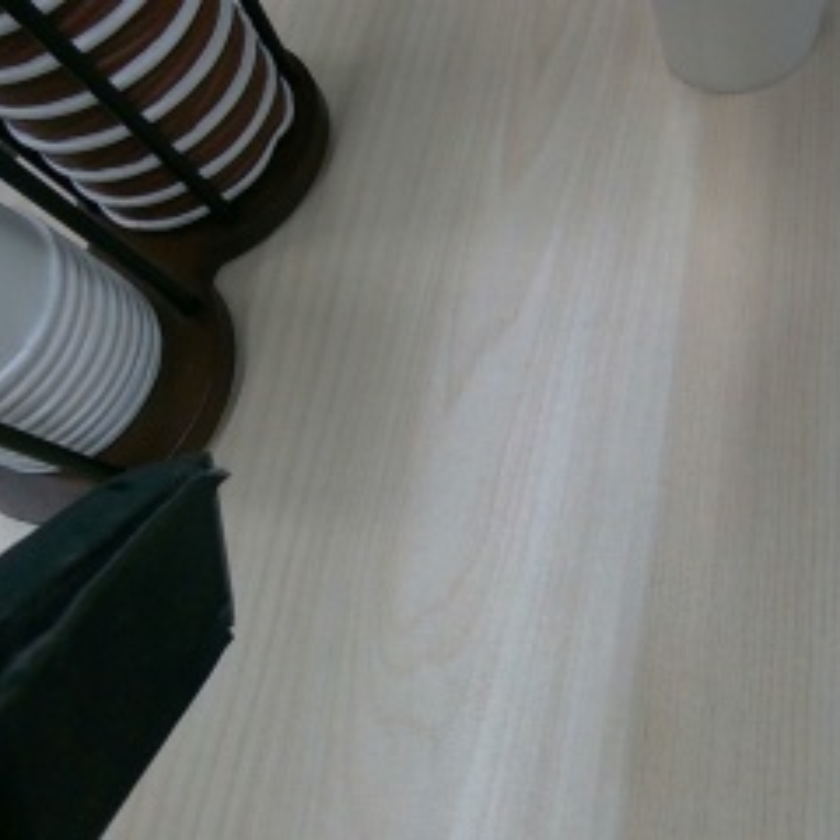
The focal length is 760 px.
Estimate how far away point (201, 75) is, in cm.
24.1
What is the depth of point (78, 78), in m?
0.21
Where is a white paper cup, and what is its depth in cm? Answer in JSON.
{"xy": [740, 43], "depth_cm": 24.2}
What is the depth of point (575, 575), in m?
0.22
